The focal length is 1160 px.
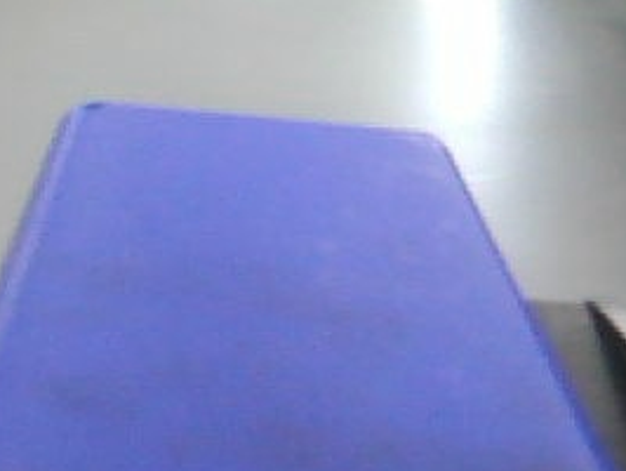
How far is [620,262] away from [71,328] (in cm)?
197.1

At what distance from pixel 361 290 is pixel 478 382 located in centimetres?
1.3

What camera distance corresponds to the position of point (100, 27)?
9.290ft

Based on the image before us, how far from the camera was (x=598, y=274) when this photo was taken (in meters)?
1.96

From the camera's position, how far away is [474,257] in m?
0.10

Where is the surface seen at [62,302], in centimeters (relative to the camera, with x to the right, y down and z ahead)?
(-1.8, 0.5, 8.5)

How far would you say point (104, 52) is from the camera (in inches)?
106.18

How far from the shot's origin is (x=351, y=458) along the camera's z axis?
2.94 inches

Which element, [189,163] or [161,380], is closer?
[161,380]

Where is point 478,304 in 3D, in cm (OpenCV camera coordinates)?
(1.2, 0.5, 9.0)

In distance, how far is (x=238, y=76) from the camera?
259.2 centimetres

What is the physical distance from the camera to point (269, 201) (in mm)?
100

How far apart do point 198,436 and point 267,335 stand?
0.039 feet

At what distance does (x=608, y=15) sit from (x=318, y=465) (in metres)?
2.96

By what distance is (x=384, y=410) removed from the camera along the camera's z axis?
0.08m

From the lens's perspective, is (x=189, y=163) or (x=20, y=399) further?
(x=189, y=163)

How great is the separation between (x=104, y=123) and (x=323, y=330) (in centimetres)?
3.5

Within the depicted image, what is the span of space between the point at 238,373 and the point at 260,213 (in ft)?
0.07

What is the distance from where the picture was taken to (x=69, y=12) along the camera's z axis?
2902 mm

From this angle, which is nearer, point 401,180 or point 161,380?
point 161,380

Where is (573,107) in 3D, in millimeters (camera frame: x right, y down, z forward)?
(545, -271, 2472)
